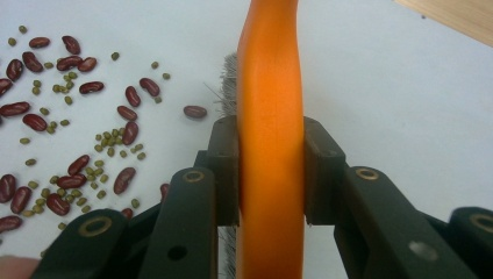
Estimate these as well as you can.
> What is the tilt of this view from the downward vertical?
roughly 19°
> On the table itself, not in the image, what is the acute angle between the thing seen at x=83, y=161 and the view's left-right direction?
roughly 50°
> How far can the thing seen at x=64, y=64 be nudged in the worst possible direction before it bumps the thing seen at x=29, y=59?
roughly 1 centimeter
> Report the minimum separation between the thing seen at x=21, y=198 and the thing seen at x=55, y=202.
roughly 1 centimeter
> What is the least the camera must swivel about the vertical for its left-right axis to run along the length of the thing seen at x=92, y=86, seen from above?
roughly 17°
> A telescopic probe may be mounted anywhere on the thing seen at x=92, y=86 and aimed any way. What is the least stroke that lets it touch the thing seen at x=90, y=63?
roughly 1 centimeter
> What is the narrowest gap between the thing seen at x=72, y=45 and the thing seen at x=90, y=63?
roughly 1 centimeter
